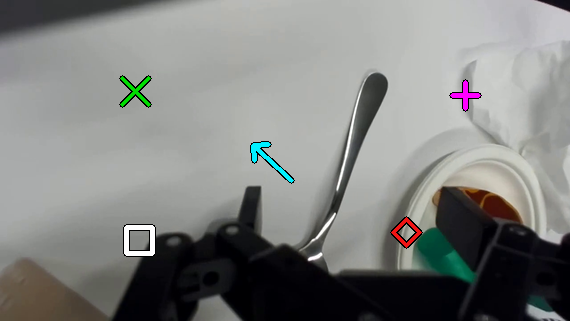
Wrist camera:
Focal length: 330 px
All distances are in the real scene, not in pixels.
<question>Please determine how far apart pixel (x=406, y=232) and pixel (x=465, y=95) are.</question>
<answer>112 millimetres.</answer>
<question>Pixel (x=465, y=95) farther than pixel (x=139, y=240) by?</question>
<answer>70 millimetres.</answer>
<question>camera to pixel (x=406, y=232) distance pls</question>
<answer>231 millimetres.</answer>
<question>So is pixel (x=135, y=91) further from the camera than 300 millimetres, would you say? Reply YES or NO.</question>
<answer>NO.</answer>
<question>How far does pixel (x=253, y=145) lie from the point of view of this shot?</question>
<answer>192 millimetres.</answer>
